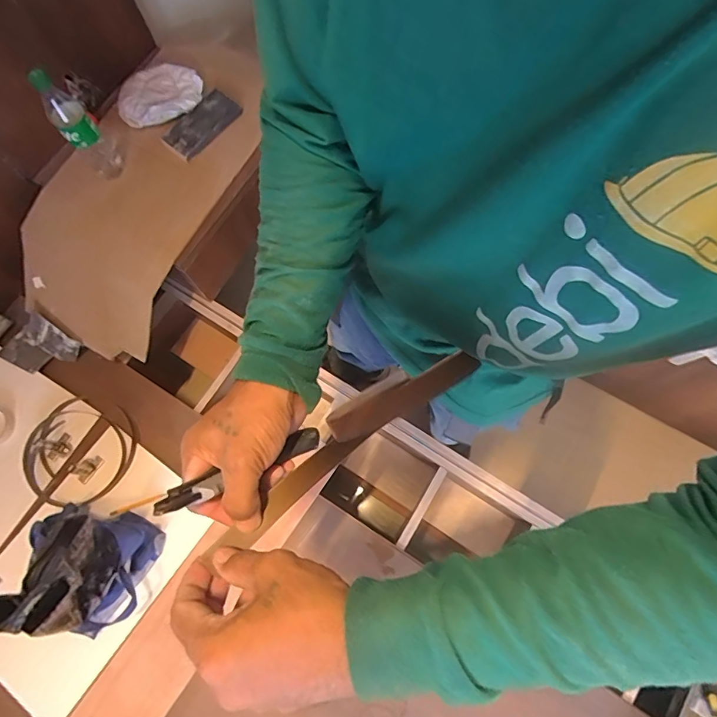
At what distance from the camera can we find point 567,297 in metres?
0.261

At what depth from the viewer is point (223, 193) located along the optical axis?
3.226 feet

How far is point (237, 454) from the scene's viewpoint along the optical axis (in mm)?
335

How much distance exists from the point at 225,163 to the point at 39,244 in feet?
1.439

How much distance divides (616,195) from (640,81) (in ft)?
0.156

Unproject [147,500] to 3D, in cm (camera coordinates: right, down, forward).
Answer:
(-45.1, 30.3, 98.2)

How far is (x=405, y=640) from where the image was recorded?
24.4 cm

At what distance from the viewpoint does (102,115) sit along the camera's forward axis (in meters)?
1.006

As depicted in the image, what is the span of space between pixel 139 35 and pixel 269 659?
1.273 metres

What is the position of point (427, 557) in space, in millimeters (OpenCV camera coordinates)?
(184, 535, 1234)

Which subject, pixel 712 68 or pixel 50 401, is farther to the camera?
pixel 50 401

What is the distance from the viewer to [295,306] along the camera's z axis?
36.8cm

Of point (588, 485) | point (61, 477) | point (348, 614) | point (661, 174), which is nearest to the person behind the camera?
point (661, 174)

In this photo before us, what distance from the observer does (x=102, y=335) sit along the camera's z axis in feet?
3.422

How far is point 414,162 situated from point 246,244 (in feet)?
2.789

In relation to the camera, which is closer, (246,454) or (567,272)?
(567,272)

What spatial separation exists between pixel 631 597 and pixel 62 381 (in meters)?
1.180

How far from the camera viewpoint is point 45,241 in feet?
3.245

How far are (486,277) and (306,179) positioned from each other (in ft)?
0.530

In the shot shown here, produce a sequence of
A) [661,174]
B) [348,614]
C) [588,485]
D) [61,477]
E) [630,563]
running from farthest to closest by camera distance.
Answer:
[588,485] → [61,477] → [348,614] → [630,563] → [661,174]

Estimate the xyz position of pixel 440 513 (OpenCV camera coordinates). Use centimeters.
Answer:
(19.5, 36.6, 108.9)

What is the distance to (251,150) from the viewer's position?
100.7cm

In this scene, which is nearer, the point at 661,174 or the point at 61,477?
the point at 661,174
